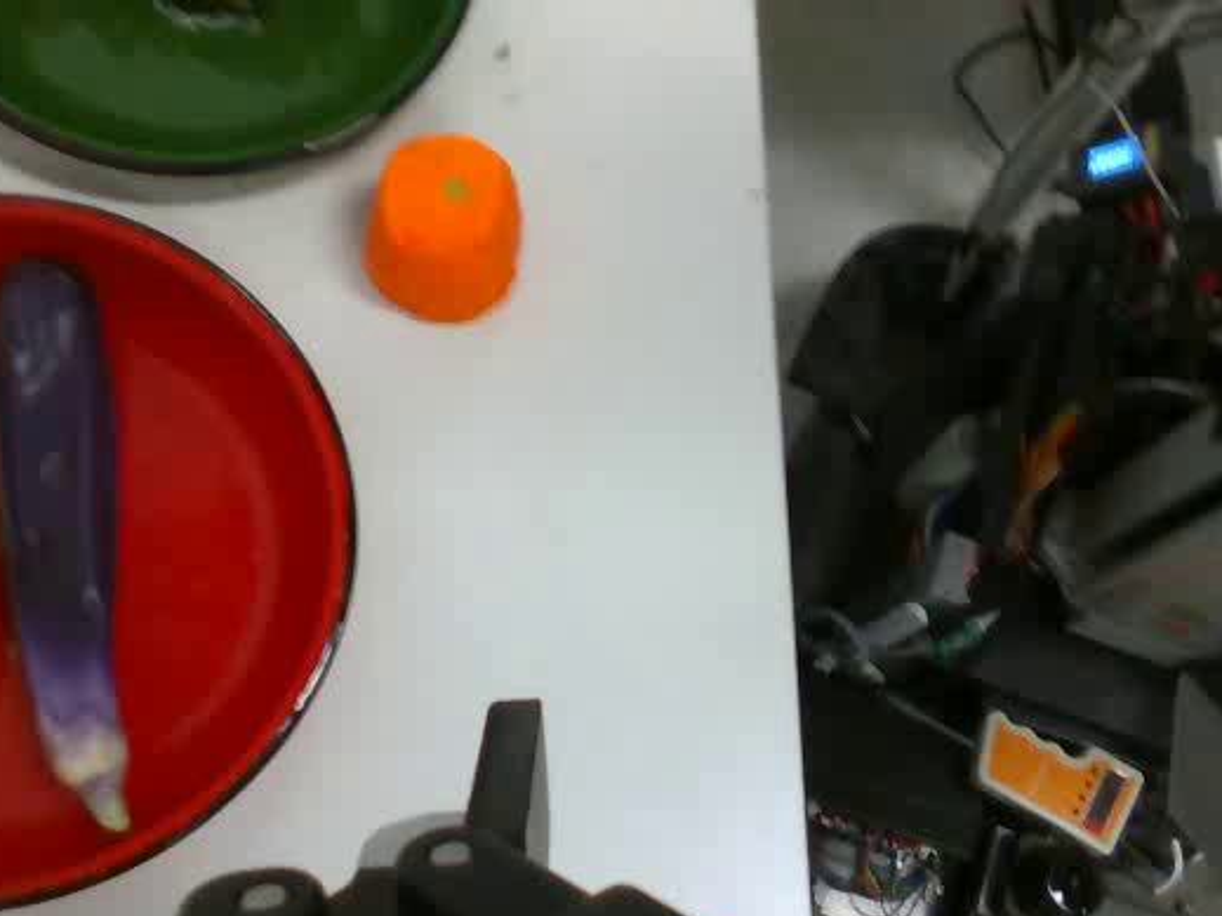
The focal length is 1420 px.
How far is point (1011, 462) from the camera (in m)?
0.876
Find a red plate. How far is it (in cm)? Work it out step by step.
Position in the image: (227, 446)
Endpoints: (113, 217), (113, 877)
Span in the image = 877 - 217 = 660 px
Real span ≈ 22.3 cm
Distance from the camera = focal length · real span / span in the image = 1420 · 22.3 / 660 = 48.0 cm
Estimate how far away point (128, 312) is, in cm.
51.5
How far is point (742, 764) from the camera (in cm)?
53.4
